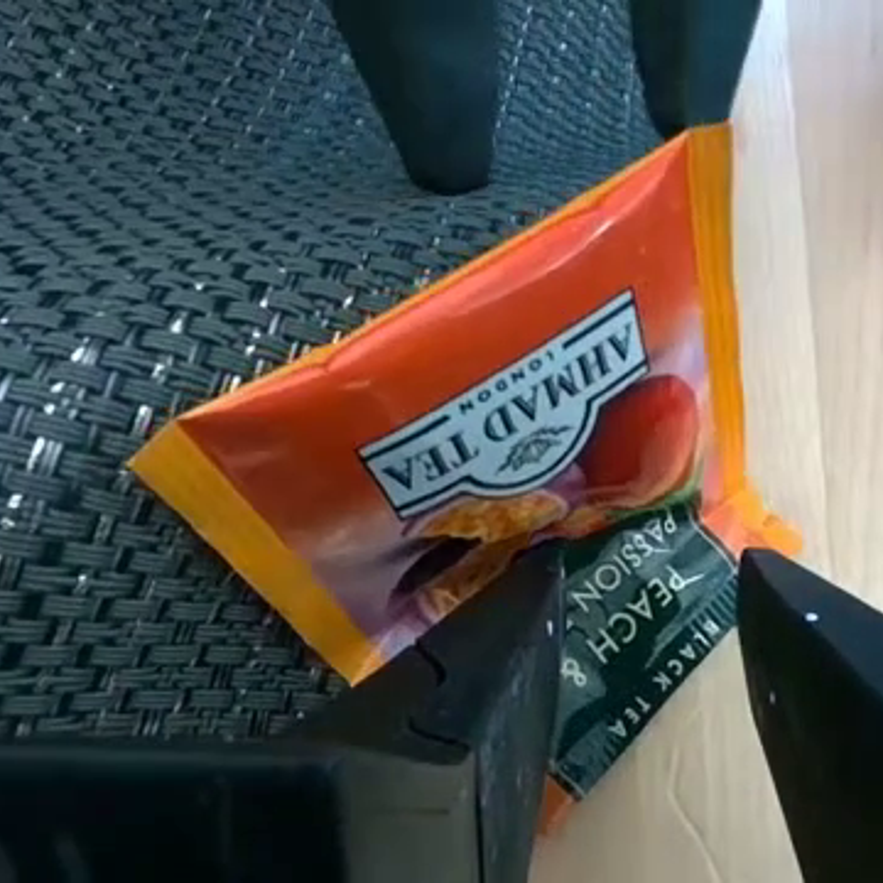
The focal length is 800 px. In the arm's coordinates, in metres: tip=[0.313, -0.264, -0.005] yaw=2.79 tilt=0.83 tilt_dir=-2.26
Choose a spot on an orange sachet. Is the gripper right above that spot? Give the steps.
Orange sachet: pixel (474, 467)
Going straight down, the gripper lands at: (627, 589)
Gap right in the picture ~ -0.027 m
Gap up in the picture ~ 0.007 m
Picture right, in the arm's axes = (cos(yaw), sin(yaw)) = (cos(2.79), sin(2.79)) = (-0.939, 0.344)
Picture up, in the arm's axes = (-sin(yaw), cos(yaw)) = (-0.344, -0.939)
Move = gap right * picture right + gap up * picture up = -0.027 * (-0.939, 0.344) + 0.007 * (-0.344, -0.939) = (0.023, -0.016) m
New position = tip + move = (0.313, -0.264) + (0.023, -0.016) = (0.336, -0.280) m
Distance to move = sqrt(0.023**2 + (-0.016)**2) = 0.028 m
Lined up (within 0.02 m)? 0.028 >= 0.02, so no
